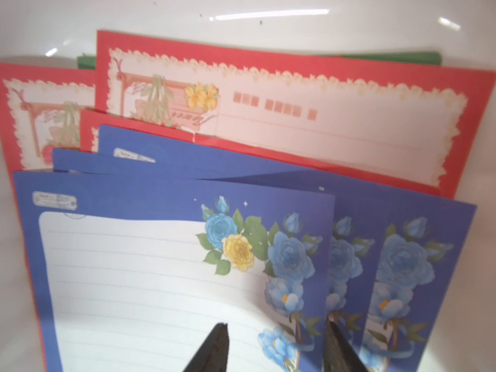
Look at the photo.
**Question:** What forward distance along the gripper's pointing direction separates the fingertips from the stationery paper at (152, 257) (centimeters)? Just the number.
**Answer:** 3.1

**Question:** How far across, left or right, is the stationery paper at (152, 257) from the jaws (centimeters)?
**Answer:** left: 6.4

